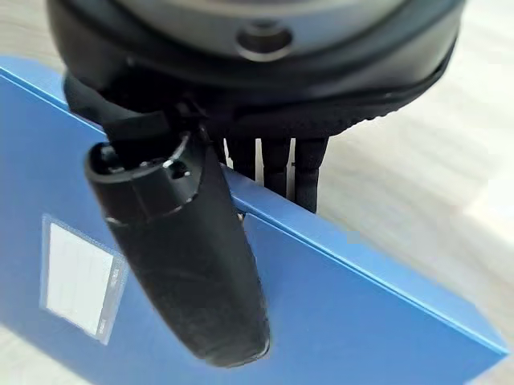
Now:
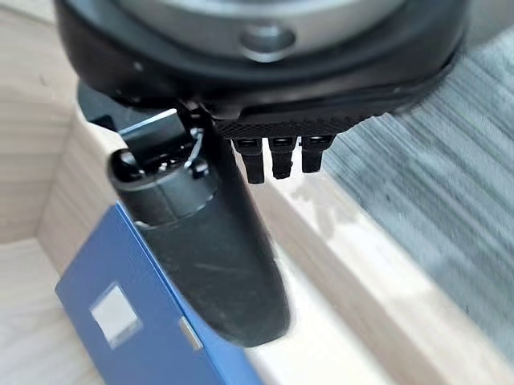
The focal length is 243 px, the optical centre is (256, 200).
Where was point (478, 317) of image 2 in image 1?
out of view
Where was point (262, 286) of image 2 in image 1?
on the gripper
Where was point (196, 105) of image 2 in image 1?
on the gripper
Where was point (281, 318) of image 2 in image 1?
on the gripper
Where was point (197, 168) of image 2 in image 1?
moved
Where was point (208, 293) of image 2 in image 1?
on the gripper
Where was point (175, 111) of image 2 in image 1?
moved
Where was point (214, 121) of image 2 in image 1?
on the gripper
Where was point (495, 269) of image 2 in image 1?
out of view
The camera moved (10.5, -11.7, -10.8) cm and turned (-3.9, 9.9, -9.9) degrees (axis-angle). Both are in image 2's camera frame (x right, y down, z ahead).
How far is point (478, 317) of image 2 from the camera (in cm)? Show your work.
In image 1: out of view, so can't triangulate
Depth ~ 50.6 cm
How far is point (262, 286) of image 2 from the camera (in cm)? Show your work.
In image 1: it moves with the camera, so can't triangulate
Depth ~ 7.5 cm
